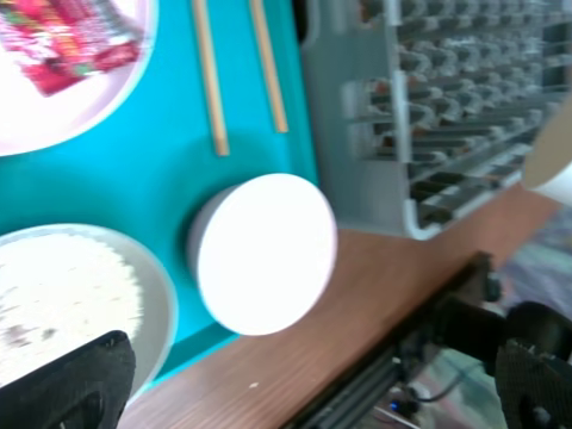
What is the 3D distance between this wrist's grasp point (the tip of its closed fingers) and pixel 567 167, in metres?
0.18

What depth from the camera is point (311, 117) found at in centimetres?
33.7

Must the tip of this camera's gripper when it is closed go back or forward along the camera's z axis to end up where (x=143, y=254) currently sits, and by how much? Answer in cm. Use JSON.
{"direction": "forward", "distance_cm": 14.2}

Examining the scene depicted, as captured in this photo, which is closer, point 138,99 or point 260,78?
point 138,99

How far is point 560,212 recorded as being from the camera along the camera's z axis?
0.82 m

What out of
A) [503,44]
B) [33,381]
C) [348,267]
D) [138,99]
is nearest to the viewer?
[33,381]

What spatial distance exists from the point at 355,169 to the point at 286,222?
7.2 centimetres

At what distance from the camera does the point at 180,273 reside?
11.62 inches

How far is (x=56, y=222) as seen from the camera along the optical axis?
0.798 feet

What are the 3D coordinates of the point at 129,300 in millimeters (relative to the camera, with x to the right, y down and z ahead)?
(-100, 56, 257)

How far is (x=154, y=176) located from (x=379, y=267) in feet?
0.89

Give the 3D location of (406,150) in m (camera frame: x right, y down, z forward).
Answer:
(0.090, -0.047, 0.281)

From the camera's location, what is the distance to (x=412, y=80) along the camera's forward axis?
1.368 ft

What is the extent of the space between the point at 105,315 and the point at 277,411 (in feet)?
0.68

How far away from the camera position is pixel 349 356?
42.8cm

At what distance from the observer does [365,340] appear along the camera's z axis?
1.444ft

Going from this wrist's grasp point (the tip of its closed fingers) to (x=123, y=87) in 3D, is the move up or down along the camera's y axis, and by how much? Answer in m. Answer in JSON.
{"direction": "up", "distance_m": 0.109}

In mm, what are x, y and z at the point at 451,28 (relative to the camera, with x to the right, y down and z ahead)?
(187, -212, 424)

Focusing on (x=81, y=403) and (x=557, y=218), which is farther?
(x=557, y=218)

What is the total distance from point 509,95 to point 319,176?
355 millimetres

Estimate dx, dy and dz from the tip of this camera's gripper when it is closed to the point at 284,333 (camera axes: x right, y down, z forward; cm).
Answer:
(-0.8, 7.8, 27.0)

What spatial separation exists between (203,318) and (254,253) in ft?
0.21

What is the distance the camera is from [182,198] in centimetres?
28.8

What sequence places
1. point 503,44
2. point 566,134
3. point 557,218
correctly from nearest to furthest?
1. point 566,134
2. point 503,44
3. point 557,218

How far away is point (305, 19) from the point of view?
0.30 meters

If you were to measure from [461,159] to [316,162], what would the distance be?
0.23 metres

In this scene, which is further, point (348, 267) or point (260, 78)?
point (348, 267)
